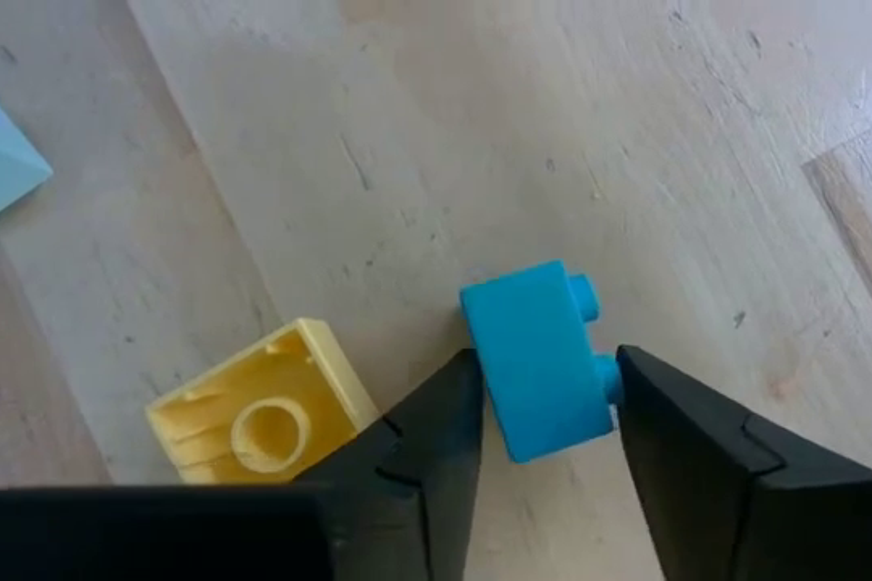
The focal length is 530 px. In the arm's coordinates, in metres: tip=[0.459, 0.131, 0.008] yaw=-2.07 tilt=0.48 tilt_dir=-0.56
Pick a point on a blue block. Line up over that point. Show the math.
Blue block: at (538, 362)
Spot straight below the gripper: (559, 379)
Offset right in the picture ≈ -0.006 m
Offset up in the picture ≈ 0.004 m
Picture right, in the arm's axes = (cos(yaw), sin(yaw)) = (cos(-2.07), sin(-2.07)) = (-0.479, -0.878)
Picture up, in the arm's axes = (-sin(yaw), cos(yaw)) = (0.878, -0.479)
Move = offset right × picture right + offset up × picture up = -0.006 × (-0.479, -0.878) + 0.004 × (0.878, -0.479) = (0.006, 0.003) m
New position = tip + move = (0.459, 0.131) + (0.006, 0.003) = (0.465, 0.134) m
Distance to move = √(0.006² + 0.003²) = 0.007 m
Lined up before moving (within 0.02 m)? 0.007 < 0.02, so yes
